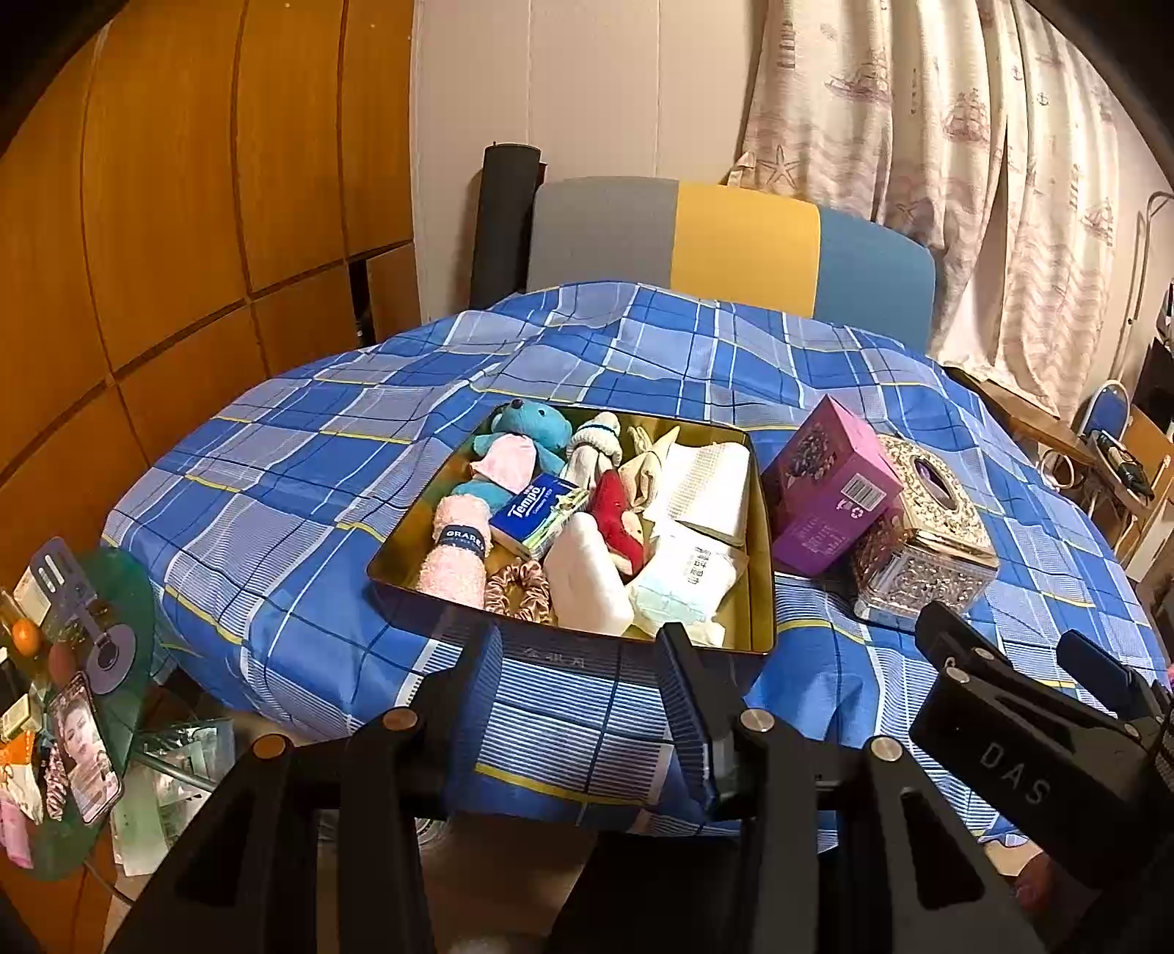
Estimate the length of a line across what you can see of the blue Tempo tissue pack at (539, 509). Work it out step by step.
True span ≈ 7.7 cm
Edges: (507, 549), (566, 479)
Span in the image = sqrt((566 - 507)^2 + (549 - 479)^2) = 92 px
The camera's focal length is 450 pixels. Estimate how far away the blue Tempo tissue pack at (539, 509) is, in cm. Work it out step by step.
Depth = focal length * true span / span in the image = 450 * 7.7 / 92 = 37.7 cm
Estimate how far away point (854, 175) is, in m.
0.823
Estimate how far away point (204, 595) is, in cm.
32.1
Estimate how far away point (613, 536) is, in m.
0.326
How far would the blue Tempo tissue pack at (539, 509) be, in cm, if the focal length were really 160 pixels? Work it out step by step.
Depth = focal length * true span / span in the image = 160 * 7.7 / 92 = 13.4 cm
